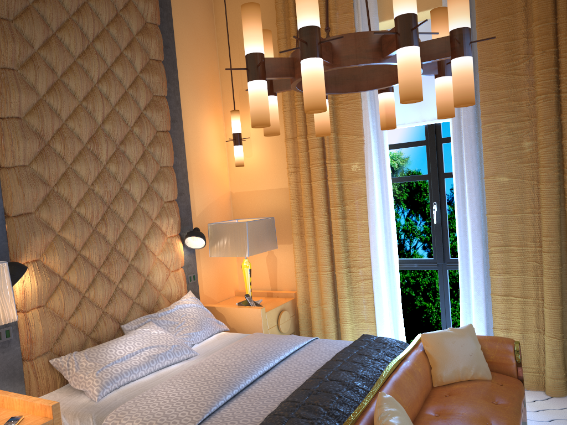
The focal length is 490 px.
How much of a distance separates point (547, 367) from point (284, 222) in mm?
2481

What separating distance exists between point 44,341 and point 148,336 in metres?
0.67

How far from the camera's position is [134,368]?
308cm

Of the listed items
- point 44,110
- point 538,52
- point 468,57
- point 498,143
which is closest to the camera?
point 468,57

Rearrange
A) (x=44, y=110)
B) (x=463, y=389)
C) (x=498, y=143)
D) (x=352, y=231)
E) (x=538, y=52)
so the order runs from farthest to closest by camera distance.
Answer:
(x=352, y=231)
(x=498, y=143)
(x=538, y=52)
(x=44, y=110)
(x=463, y=389)

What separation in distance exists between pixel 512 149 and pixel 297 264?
2020 millimetres

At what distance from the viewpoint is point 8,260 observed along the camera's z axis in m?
2.92

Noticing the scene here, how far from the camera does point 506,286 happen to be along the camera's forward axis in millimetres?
3717

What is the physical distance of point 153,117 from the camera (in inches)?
157

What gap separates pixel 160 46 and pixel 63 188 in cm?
156

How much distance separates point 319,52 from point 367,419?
161cm

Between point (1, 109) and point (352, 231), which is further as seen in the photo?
point (352, 231)

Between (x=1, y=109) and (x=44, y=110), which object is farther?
(x=44, y=110)

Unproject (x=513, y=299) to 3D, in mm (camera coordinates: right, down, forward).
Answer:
(1738, 577, 3709)

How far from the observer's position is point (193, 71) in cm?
460

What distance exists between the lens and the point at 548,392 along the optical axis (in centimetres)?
357

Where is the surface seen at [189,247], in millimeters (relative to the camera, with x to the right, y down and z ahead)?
(-823, 212, 4279)

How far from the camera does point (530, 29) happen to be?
11.4 feet

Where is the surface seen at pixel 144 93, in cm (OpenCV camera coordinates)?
(-110, -102, 389)

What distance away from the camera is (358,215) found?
422 cm

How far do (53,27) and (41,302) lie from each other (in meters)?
1.79

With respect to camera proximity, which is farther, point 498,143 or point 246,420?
point 498,143

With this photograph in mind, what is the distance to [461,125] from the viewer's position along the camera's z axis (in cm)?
381
